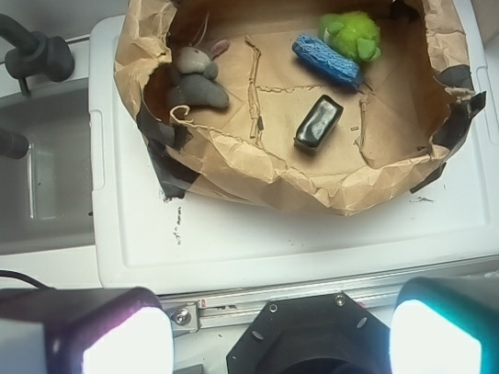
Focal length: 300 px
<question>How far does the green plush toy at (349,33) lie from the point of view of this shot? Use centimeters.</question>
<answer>25.8</answer>
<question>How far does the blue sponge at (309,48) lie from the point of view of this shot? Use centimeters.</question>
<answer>28.1</answer>
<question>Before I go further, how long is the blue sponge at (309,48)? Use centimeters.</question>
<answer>7.3</answer>
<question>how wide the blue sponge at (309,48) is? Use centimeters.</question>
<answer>2.2</answer>
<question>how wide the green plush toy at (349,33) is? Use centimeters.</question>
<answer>5.0</answer>
